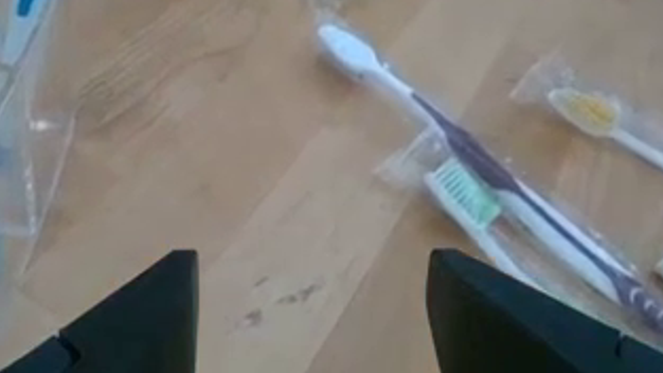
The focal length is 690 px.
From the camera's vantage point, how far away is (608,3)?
0.411 meters

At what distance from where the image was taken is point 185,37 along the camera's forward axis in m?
0.303

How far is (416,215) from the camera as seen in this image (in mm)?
273

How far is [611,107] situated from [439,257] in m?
0.265

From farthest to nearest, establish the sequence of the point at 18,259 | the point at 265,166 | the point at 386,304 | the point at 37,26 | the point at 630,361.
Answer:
the point at 265,166, the point at 386,304, the point at 18,259, the point at 37,26, the point at 630,361

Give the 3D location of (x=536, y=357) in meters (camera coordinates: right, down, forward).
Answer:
(0.022, 0.018, 0.077)

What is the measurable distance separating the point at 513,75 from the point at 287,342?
0.621 ft

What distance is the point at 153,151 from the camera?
0.259m

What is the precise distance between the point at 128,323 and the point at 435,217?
0.680ft

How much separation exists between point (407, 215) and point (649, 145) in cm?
13.6

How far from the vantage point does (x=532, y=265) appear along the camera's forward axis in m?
0.270

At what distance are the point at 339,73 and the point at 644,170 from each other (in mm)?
142

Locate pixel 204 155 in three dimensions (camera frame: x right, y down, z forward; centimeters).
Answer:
(-5.0, -1.2, 26.3)

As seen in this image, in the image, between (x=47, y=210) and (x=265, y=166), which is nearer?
(x=47, y=210)

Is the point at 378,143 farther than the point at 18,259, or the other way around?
the point at 378,143

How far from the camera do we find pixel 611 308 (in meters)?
0.266

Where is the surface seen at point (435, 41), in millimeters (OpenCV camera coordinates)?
(50, -72, 347)

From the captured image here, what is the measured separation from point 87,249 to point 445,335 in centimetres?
15.8

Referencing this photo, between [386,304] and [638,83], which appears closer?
[386,304]

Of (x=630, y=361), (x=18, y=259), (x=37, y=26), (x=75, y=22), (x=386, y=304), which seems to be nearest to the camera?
(x=630, y=361)

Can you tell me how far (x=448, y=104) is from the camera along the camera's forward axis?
319 mm

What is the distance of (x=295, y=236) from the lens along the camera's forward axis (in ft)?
0.826

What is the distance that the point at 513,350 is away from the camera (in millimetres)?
83
